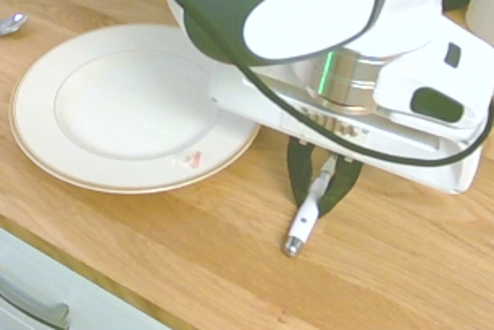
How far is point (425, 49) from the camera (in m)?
0.378
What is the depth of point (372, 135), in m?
0.441
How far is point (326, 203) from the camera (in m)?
0.522
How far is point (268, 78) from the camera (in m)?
0.458
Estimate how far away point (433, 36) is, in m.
0.377
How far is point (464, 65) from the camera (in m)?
0.387
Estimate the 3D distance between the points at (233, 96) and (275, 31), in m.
0.181
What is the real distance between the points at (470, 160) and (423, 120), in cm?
4.4
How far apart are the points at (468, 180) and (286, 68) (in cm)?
14.0
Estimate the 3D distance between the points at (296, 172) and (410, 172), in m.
0.098
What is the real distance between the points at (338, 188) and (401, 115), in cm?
12.0
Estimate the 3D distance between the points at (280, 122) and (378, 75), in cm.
11.3
